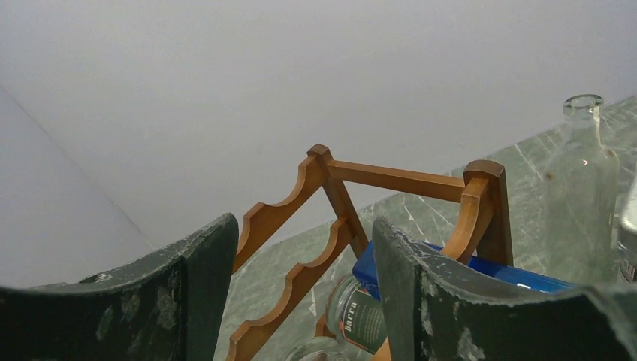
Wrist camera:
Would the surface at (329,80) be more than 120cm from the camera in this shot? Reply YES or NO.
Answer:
NO
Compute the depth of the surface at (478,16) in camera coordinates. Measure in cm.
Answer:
56.5cm or so.
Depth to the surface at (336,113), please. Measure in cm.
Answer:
61.9cm or so.
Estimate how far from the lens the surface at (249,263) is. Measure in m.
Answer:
Roughly 0.711m.
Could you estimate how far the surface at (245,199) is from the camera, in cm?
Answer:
Maybe 68.3cm.
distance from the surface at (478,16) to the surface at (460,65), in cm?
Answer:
I get 8.4cm.
